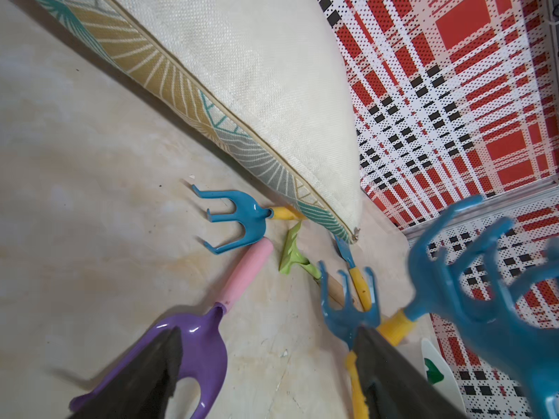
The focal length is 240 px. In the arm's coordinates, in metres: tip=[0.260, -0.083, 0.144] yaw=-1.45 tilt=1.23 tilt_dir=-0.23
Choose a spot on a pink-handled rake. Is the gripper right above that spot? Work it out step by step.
Pink-handled rake: at (196, 348)
Where the gripper would land: (139, 361)
Offset right in the picture ≈ 0.039 m
Offset up in the picture ≈ 0.009 m
Picture right, in the arm's axes = (cos(yaw), sin(yaw)) = (cos(-1.45), sin(-1.45)) = (0.121, -0.993)
Picture up, in the arm's axes = (-sin(yaw), cos(yaw)) = (0.993, 0.121)
Move = offset right × picture right + offset up × picture up = 0.039 × (0.121, -0.993) + 0.009 × (0.993, 0.121) = (0.014, -0.038) m
Target = tip + move = (0.260, -0.083) + (0.014, -0.038) = (0.274, -0.121) m
Distance to move = √(0.014² + (-0.038)²) = 0.040 m
Lined up (within 0.02 m)? 0.040 ≥ 0.02, so no
